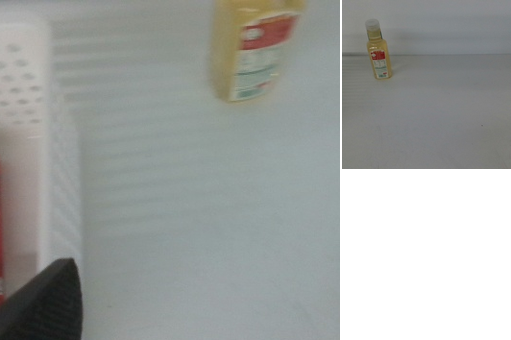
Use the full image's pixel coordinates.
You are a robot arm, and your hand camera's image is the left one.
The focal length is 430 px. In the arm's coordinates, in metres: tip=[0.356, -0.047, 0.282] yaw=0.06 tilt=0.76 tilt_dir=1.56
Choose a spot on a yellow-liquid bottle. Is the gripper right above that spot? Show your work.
Yellow-liquid bottle: pixel (256, 48)
Where the gripper would land: (193, 331)
Offset right in the picture: about 0.050 m
Offset up in the picture: about 0.205 m
Picture right, in the arm's axes = (cos(yaw), sin(yaw)) = (cos(0.06), sin(0.06)) = (0.998, 0.060)
Picture up, in the arm's axes = (-sin(yaw), cos(yaw)) = (-0.060, 0.998)
Move = offset right * picture right + offset up * picture up = 0.050 * (0.998, 0.060) + 0.205 * (-0.060, 0.998) = (0.038, 0.208) m
Goal = tip + move = (0.356, -0.047) + (0.038, 0.208) = (0.394, 0.161) m
Length of the move = sqrt(0.038^2 + 0.208^2) = 0.211 m
Lined up (within 0.02 m)? 0.211 >= 0.02, so no
